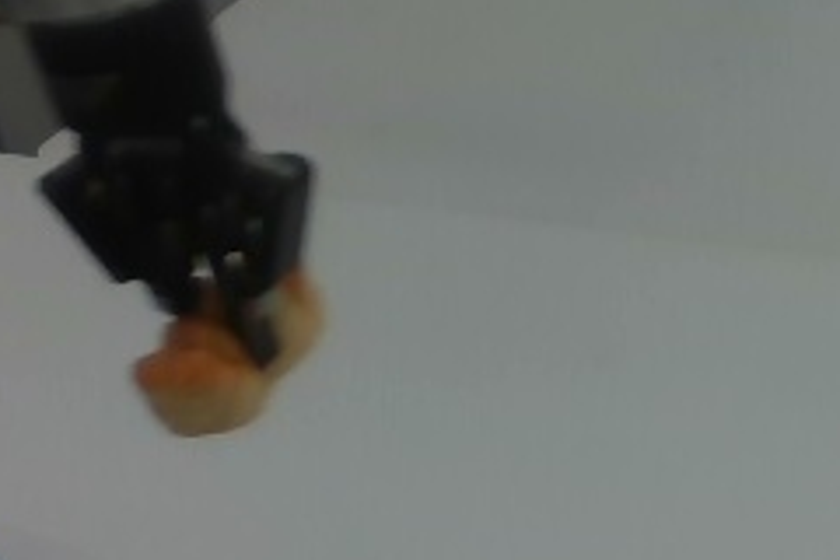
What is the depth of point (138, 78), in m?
0.871
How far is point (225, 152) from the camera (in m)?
0.899
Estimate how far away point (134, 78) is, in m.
0.872
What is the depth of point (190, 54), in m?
0.884
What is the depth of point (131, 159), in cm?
91.9
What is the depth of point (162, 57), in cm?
87.4
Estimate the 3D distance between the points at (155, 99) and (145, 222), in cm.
7.4
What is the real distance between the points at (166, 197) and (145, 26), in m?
0.081
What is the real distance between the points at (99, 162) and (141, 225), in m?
0.033
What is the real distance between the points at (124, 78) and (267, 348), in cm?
14.3
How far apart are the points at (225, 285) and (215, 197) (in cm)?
4.2
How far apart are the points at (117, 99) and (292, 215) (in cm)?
8.9
